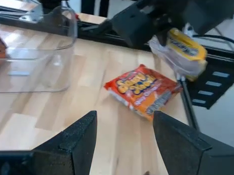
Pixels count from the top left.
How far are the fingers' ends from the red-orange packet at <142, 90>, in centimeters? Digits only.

20.1

